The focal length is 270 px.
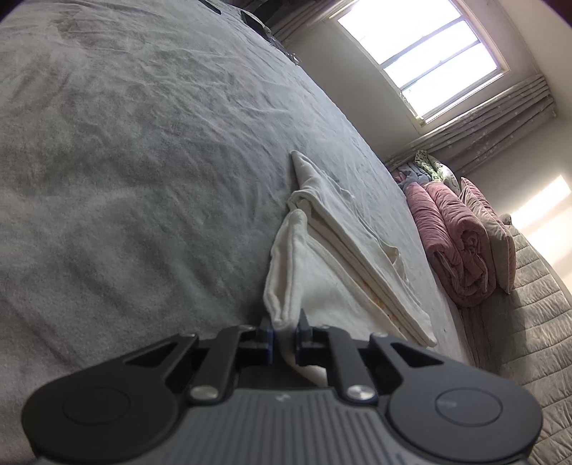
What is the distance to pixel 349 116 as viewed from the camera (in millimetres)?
2250

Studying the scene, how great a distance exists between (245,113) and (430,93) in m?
2.73

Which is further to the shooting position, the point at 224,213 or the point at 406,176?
the point at 406,176

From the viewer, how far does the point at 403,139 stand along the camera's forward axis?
221.8cm

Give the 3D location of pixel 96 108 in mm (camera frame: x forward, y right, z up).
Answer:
(130, -127, 98)

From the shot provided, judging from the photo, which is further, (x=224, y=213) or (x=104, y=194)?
(x=224, y=213)

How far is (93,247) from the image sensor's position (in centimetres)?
10.3

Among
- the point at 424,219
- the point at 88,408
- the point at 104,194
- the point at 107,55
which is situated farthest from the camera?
the point at 424,219

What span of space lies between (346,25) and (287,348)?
113.54 inches

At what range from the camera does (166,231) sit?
14.1 centimetres

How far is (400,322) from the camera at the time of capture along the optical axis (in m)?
0.29

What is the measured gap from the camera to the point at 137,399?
5.2 centimetres

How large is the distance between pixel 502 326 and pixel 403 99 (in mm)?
2161

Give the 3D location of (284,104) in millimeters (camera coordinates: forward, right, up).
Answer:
(471, 6, 290)

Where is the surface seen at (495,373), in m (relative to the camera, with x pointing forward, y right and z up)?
(0.785, 0.926, -0.528)

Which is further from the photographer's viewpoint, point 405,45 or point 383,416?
point 405,45

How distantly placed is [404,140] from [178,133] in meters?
2.58

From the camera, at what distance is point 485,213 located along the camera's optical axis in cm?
105.5

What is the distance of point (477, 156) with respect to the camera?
6.628 ft

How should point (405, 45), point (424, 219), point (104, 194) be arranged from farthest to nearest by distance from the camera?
point (405, 45) > point (424, 219) > point (104, 194)

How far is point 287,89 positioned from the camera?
1.875ft

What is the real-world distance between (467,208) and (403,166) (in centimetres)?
122.4

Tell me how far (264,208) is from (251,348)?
0.15 metres
